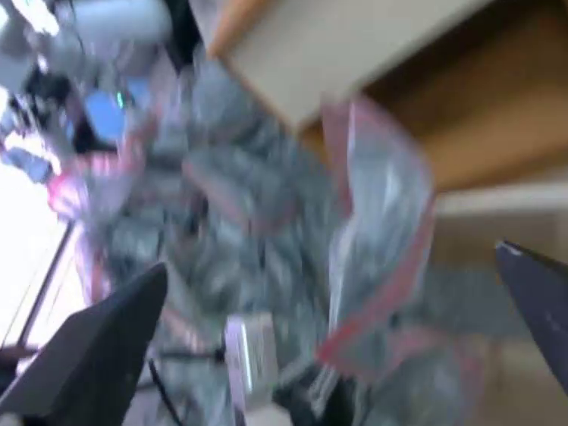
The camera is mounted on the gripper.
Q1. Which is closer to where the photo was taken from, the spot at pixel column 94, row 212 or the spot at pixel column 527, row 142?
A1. The spot at pixel column 527, row 142

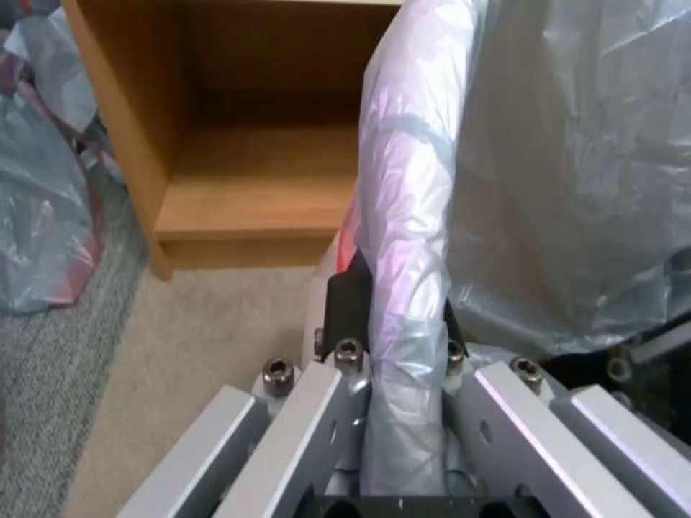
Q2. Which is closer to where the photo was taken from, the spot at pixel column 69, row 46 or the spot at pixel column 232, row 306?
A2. The spot at pixel column 232, row 306

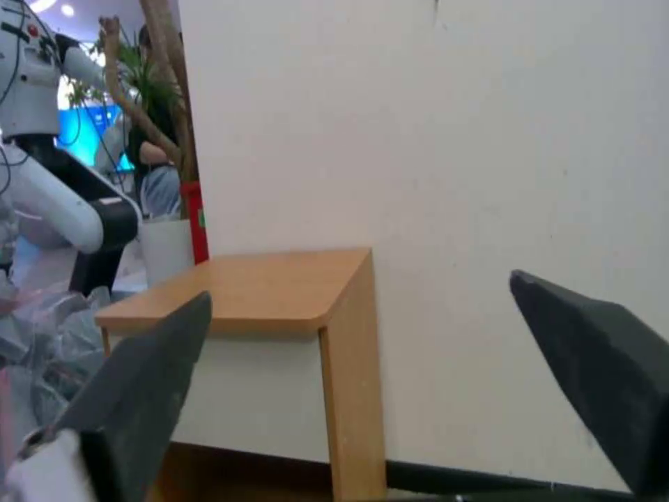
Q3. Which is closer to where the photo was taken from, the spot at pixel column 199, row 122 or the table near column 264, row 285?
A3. The table near column 264, row 285

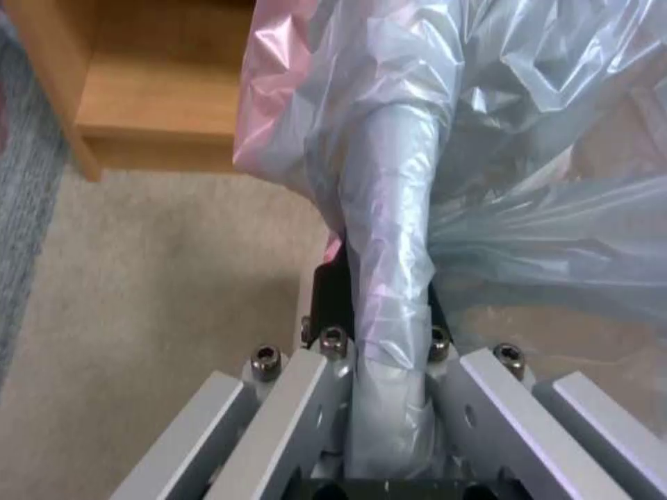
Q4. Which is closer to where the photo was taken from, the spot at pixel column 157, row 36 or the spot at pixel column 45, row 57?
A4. The spot at pixel column 45, row 57

